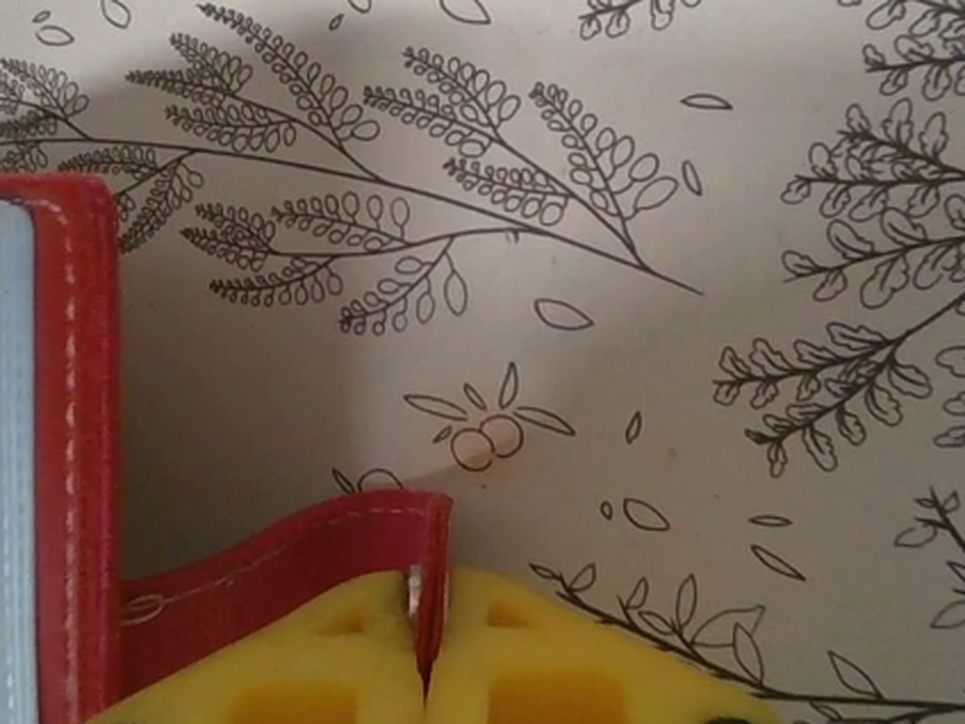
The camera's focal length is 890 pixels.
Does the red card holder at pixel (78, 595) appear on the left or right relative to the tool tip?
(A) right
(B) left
(B) left
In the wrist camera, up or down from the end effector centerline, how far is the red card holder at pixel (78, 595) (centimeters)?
1.4 cm up
